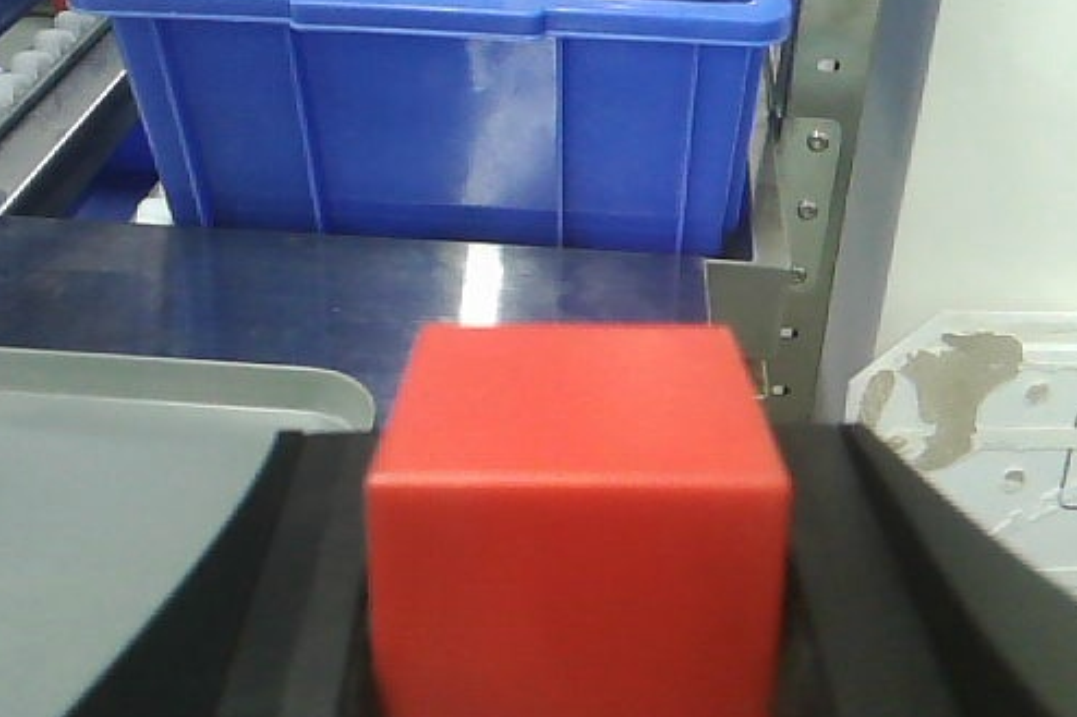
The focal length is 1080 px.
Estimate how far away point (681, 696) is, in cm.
8.3
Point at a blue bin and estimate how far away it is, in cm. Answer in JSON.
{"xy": [548, 79], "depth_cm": 53.3}
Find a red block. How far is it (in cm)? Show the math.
Pixel: (581, 493)
Endpoints: (369, 545), (783, 545)
Size in the image = 783 - 369 = 414 px
Physical size: about 3.1 cm
Depth = focal length * physical size / size in the image = 1080 * 3.1 / 414 = 8.1 cm
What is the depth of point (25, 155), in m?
0.657
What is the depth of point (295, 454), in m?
0.104
